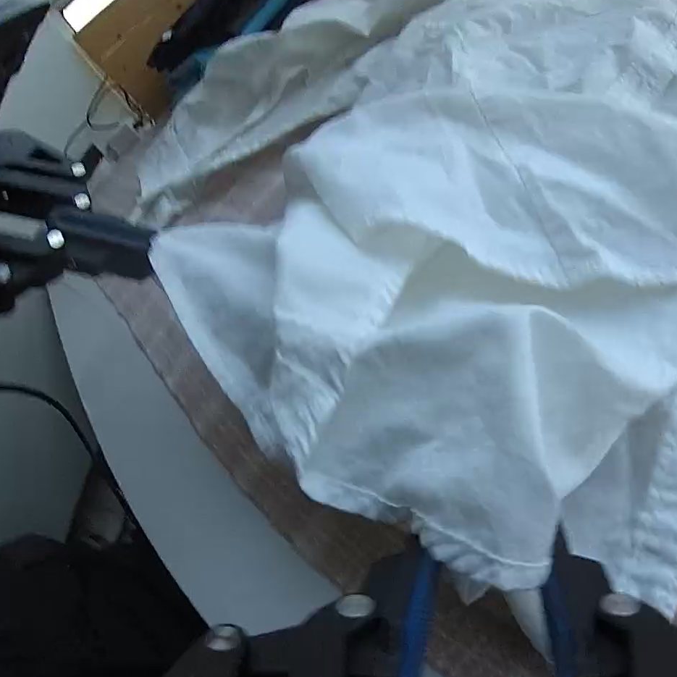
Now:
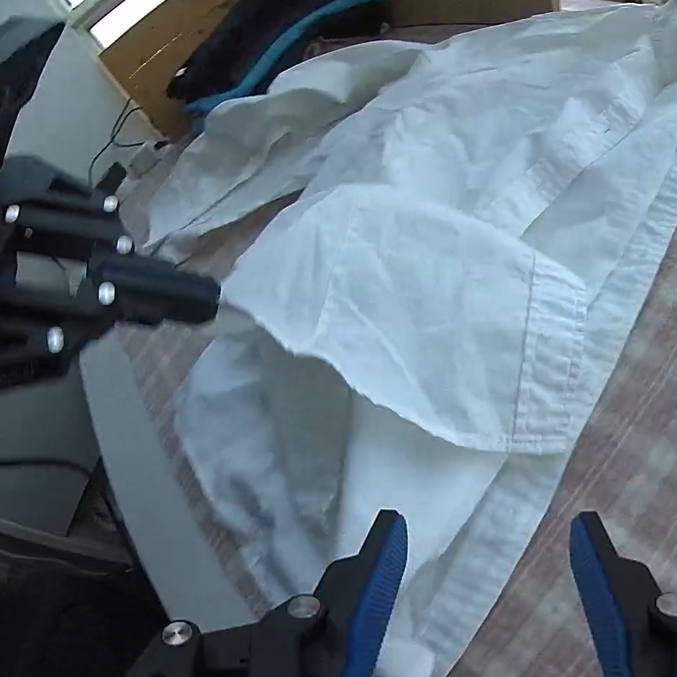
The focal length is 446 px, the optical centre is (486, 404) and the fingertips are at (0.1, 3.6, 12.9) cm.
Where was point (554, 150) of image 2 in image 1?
[643, 58]
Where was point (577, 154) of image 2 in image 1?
[664, 62]
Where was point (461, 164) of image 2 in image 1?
[533, 73]
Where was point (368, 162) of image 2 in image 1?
[434, 71]
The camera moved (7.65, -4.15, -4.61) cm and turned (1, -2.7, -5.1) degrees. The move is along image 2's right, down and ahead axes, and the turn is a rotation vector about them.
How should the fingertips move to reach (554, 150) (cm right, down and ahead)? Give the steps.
Same point in image 1: (643, 58)
Lens distortion: too large to triangulate
Estimated depth ≈ 24.4 cm
Right of the camera ≈ 4.3 cm
Down from the camera ≈ -15.9 cm
From the fingertips = (right, down, depth) - fingertips = (4.3, -15.9, 24.4) - (0.1, 3.6, 12.9) = (4.2, -19.5, 11.5) cm
Between the fingers? no
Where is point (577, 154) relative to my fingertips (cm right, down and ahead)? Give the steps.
Same point in image 1: (664, 62)
Lens distortion: too large to triangulate
Estimated depth ≈ 24.2 cm
Right of the camera ≈ 5.7 cm
Down from the camera ≈ -15.6 cm
From the fingertips = (right, down, depth) - fingertips = (5.7, -15.6, 24.2) - (0.1, 3.6, 12.9) = (5.6, -19.2, 11.3) cm
Between the fingers? no
